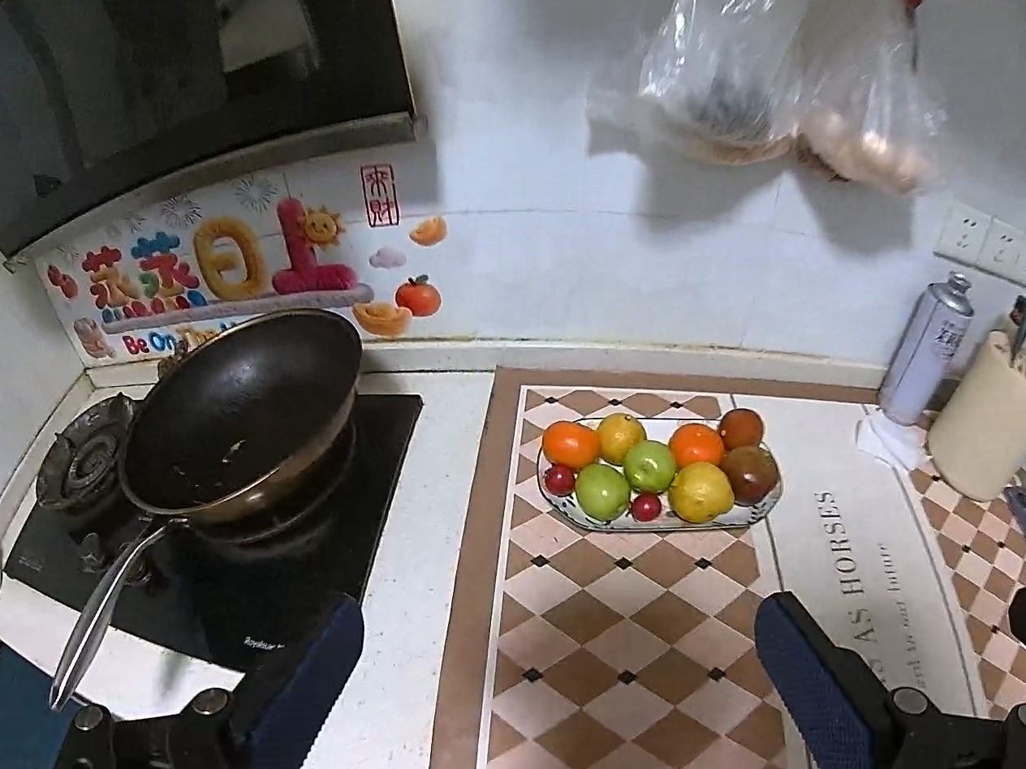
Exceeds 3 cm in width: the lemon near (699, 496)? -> Yes
